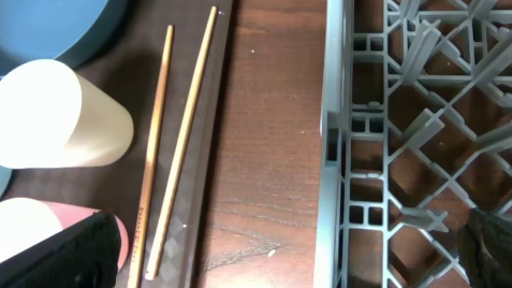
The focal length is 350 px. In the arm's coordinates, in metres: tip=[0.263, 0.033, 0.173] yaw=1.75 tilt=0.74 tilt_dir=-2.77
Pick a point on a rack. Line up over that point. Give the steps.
Rack: at (458, 82)
Where the gripper would land: (312, 230)
Gap right in the picture ≈ 0.106 m
Gap up in the picture ≈ 0.106 m
Picture right, in the arm's axes = (cos(yaw), sin(yaw)) = (cos(1.75), sin(1.75)) = (-0.178, 0.984)
Picture up, in the arm's axes = (-sin(yaw), cos(yaw)) = (-0.984, -0.178)
Move = gap right · picture right + gap up · picture up = 0.106 · (-0.178, 0.984) + 0.106 · (-0.984, -0.178) = (-0.123, 0.085) m
Goal = tip + move = (0.263, 0.033) + (-0.123, 0.085) = (0.140, 0.118) m
Length of the move = √((-0.123)² + 0.085²) = 0.150 m
Lined up to begin with (within 0.02 m)? 0.150 ≥ 0.02, so no
